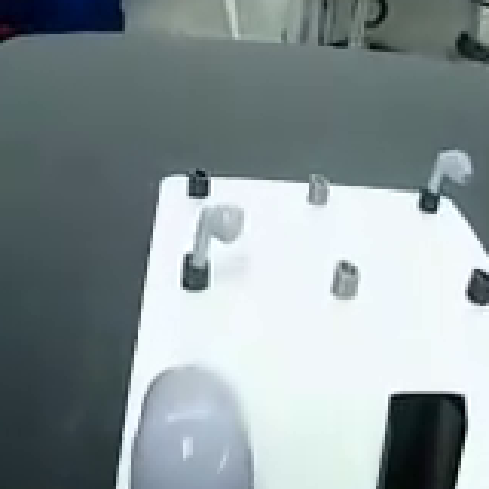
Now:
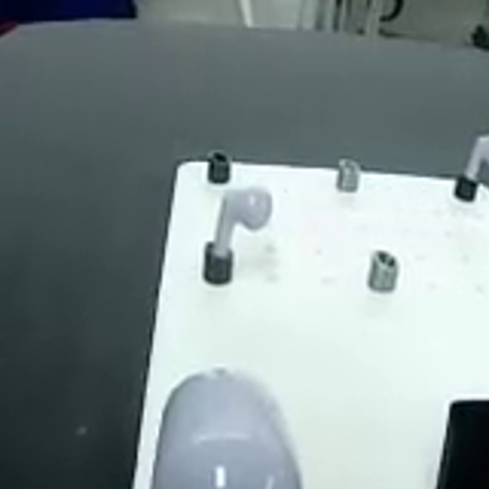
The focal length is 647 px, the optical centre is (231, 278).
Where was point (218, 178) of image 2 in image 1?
[197, 193]
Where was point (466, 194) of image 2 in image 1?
[429, 206]
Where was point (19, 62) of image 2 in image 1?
[10, 76]
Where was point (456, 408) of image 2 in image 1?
[395, 399]
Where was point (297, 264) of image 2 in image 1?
[267, 272]
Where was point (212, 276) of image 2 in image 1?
[190, 283]
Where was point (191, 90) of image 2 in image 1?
[173, 104]
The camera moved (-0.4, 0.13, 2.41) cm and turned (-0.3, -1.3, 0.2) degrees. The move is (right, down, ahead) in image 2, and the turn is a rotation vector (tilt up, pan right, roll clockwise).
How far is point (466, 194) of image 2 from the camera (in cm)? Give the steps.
Match in image 1: (429, 206)
Lens distortion: too large to triangulate
Estimated depth ≈ 29.9 cm
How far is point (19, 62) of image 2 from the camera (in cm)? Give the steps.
Match in image 1: (10, 76)
Lens distortion: too large to triangulate
Estimated depth ≈ 48.4 cm
